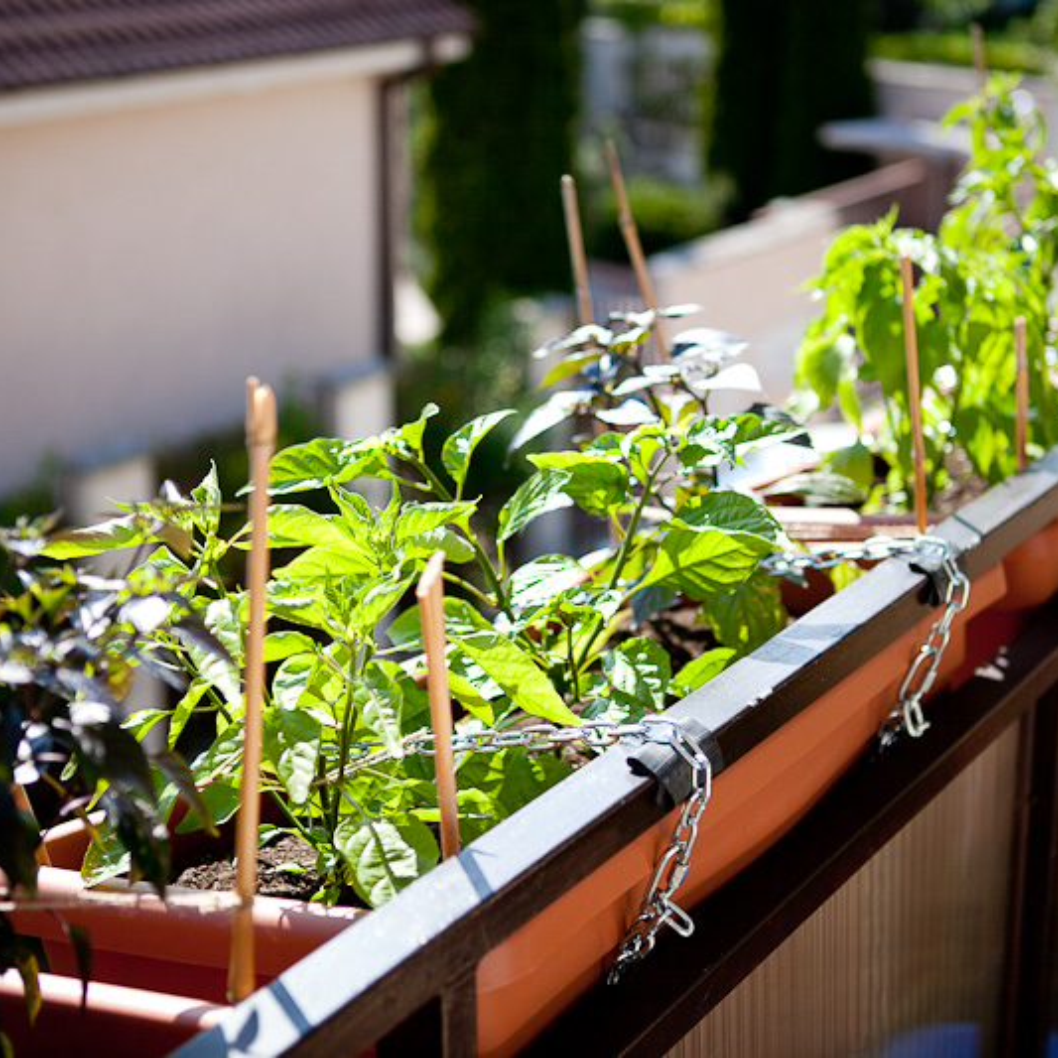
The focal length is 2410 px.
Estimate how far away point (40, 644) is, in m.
1.298
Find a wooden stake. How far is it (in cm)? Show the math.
Location: (253, 687)
Endpoints: (241, 997), (259, 384)
Size in pixels = √((259 - 241)² + (997 - 384)²) = 613 px
Physical size ≈ 34.0 cm
Distance = focal length · physical size / size in pixels = 2410 · 34.0 / 613 = 133.7 cm
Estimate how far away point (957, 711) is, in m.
1.840
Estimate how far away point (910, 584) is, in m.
1.708
